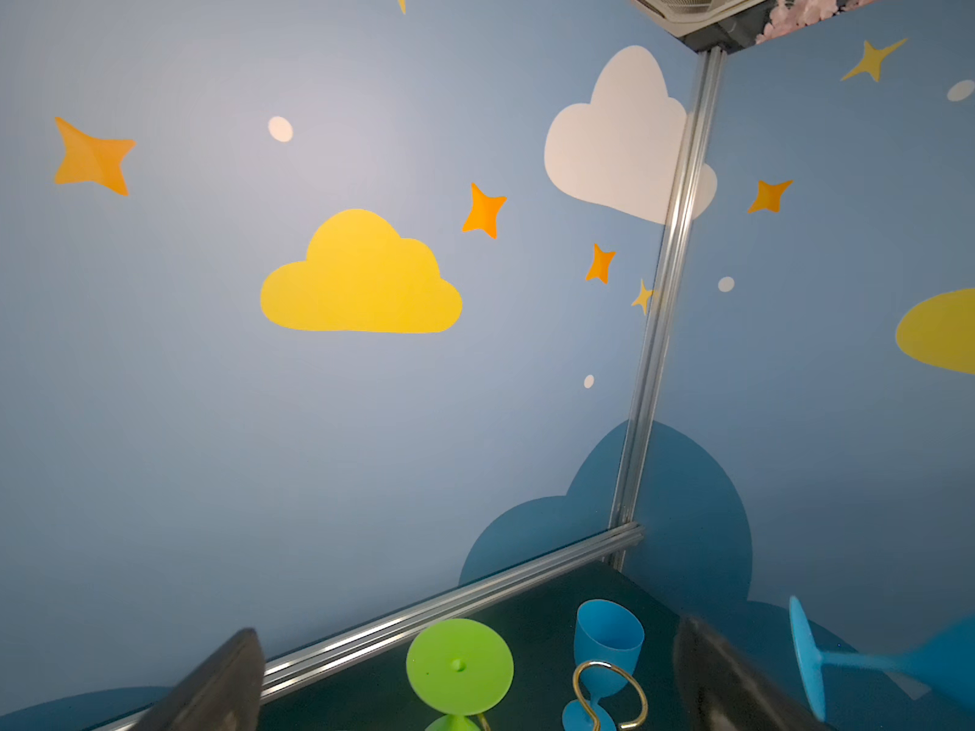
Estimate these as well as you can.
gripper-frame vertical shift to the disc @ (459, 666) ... 197 millimeters down
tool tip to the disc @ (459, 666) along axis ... 124 millimeters
